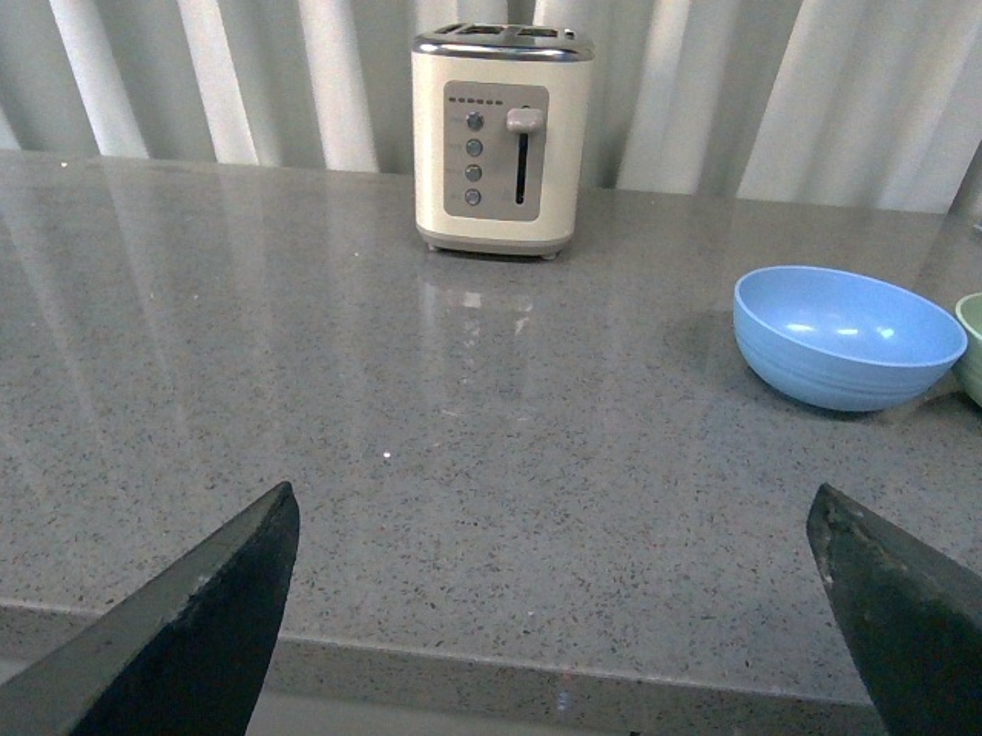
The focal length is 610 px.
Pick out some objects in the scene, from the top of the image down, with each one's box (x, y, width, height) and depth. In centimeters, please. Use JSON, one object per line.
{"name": "white curtain", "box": [0, 0, 982, 219], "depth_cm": 71.5}
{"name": "cream toaster", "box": [411, 23, 183, 235], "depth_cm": 49.0}
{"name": "blue bowl", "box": [733, 265, 234, 146], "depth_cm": 43.3}
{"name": "green bowl", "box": [953, 293, 29, 113], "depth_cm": 37.8}

